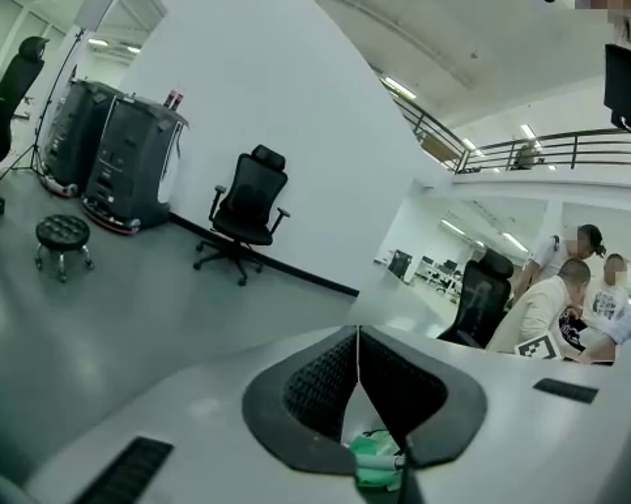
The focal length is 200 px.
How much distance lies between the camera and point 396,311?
8.348 feet

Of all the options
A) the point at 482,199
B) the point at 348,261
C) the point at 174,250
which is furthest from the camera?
the point at 482,199

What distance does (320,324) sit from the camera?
1592mm

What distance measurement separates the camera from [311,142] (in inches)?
71.23

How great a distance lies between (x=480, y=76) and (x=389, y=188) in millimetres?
4434

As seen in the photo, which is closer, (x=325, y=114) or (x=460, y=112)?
(x=325, y=114)

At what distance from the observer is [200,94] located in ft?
4.894

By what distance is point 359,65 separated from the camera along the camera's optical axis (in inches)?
60.24

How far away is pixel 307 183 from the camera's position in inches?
76.60

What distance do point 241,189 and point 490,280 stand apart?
210.8 cm

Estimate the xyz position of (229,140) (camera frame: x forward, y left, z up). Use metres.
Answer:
(1.729, 0.883, 1.065)

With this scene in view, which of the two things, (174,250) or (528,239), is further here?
(528,239)

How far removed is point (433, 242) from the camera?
17.187 feet

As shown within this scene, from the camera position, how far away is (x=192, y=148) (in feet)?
5.585

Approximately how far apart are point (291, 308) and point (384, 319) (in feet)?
3.846

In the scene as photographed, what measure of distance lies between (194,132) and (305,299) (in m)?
1.958

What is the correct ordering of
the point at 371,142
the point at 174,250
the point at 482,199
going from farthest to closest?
1. the point at 482,199
2. the point at 371,142
3. the point at 174,250

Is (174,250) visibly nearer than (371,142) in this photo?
Yes

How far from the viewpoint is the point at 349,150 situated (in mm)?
1858

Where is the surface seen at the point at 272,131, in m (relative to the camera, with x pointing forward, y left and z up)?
(1.739, 0.460, 1.168)

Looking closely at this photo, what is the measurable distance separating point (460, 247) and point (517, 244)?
6.320 ft

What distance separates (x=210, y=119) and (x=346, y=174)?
1.488 meters

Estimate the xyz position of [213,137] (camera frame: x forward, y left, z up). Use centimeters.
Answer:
(169.6, 104.2, 108.4)
